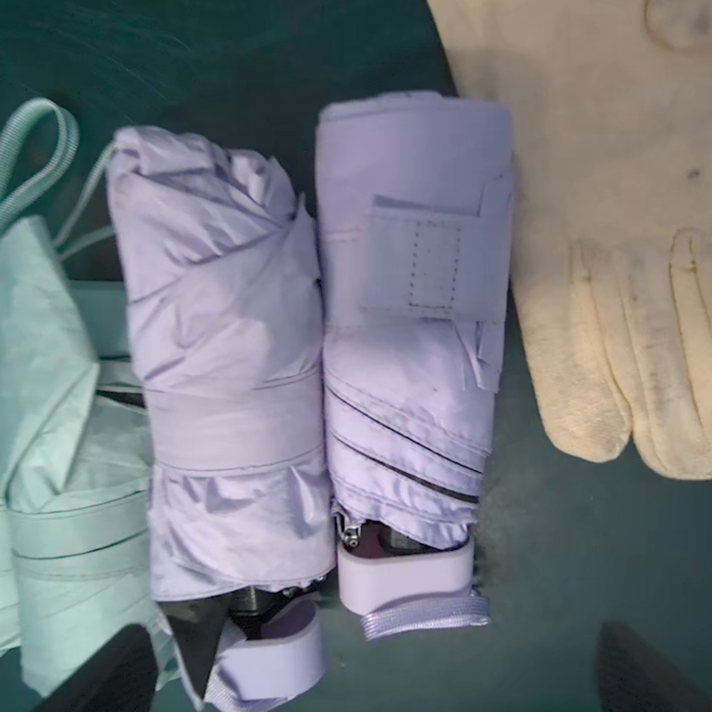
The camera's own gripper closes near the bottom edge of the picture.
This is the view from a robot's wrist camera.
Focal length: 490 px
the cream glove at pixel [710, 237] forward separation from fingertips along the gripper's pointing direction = 12.0 cm
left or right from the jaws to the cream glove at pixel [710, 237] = Right
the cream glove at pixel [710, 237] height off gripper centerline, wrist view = Up 5.4 cm
